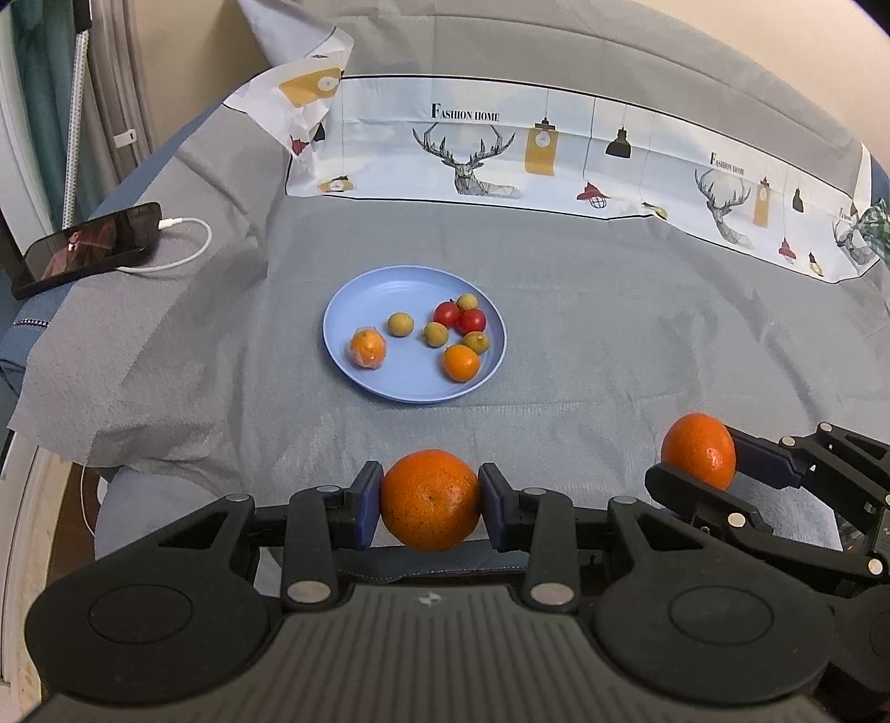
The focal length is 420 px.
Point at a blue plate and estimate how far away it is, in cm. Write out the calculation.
Position in the image: (412, 375)
Edges: (323, 334), (505, 334)
Apparent size = 505 − 323 = 182 px
Physical size ≈ 19.4 cm
Depth = focal length × physical size ÷ apparent size = 420 × 19.4 ÷ 182 = 44.8 cm
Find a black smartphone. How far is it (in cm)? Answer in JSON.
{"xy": [109, 242], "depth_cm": 25.9}
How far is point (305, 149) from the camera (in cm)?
60.5
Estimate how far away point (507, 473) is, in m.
0.369
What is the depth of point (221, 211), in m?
0.367
